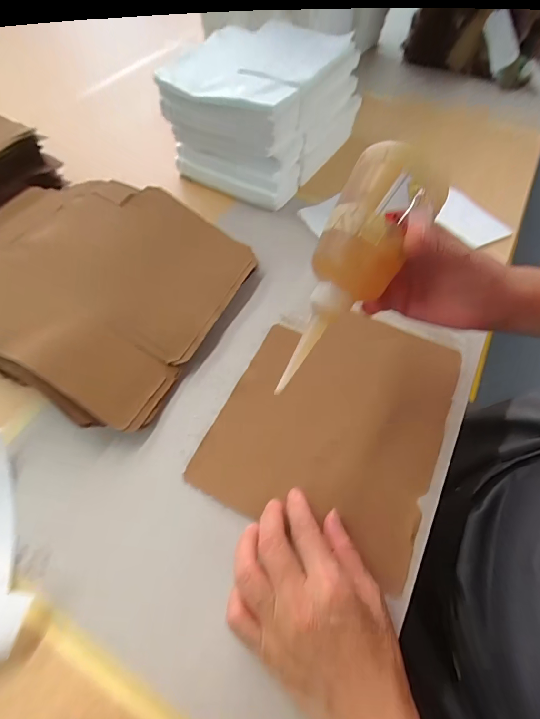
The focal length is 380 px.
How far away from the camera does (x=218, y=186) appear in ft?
1.768

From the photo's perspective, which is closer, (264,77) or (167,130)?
(264,77)

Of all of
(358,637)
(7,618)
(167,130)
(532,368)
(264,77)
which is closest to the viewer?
(358,637)

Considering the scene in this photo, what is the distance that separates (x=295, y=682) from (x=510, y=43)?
3.315ft

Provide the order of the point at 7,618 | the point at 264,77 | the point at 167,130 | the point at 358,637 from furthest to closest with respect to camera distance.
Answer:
1. the point at 167,130
2. the point at 264,77
3. the point at 7,618
4. the point at 358,637

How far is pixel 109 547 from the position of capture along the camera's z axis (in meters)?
0.298

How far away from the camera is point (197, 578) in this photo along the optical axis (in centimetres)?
29.3

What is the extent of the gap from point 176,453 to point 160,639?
13.4cm

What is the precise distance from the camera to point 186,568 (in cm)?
29.6

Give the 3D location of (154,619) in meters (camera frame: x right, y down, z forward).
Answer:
(-0.085, 0.191, 0.277)

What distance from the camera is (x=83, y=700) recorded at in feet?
0.813

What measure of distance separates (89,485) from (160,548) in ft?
0.264

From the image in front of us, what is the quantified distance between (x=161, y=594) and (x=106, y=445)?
127mm

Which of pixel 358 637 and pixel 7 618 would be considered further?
pixel 7 618

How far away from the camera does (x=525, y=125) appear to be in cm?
79.2

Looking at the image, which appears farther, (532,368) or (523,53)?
(523,53)

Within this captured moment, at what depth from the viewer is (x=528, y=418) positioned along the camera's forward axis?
45.5cm

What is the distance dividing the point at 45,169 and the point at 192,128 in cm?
20.5

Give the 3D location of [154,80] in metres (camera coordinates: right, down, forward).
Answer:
(-0.139, -0.334, 0.452)

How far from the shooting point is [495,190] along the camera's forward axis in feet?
2.904

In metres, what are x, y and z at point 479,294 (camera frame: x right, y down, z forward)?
(0.153, -0.048, 0.277)

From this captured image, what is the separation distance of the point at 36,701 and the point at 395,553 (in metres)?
0.265

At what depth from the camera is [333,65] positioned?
1.604 ft
